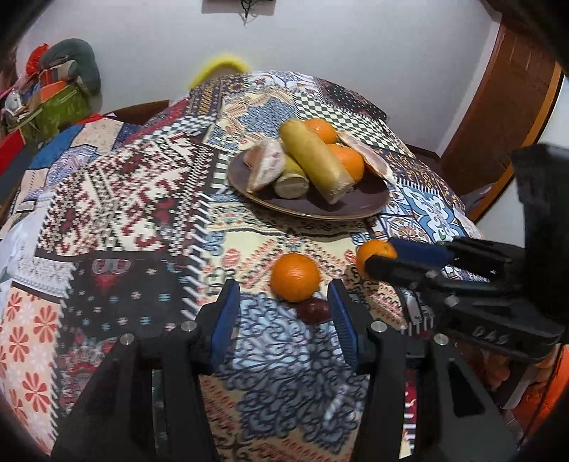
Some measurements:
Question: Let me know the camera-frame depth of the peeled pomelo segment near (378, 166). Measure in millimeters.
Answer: roughly 229mm

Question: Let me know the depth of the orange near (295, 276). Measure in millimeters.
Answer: roughly 145mm

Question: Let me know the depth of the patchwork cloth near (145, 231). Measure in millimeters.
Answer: roughly 162mm

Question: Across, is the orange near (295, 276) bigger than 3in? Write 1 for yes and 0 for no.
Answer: 0

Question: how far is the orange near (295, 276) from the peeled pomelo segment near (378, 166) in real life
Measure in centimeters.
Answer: roughly 16.7cm

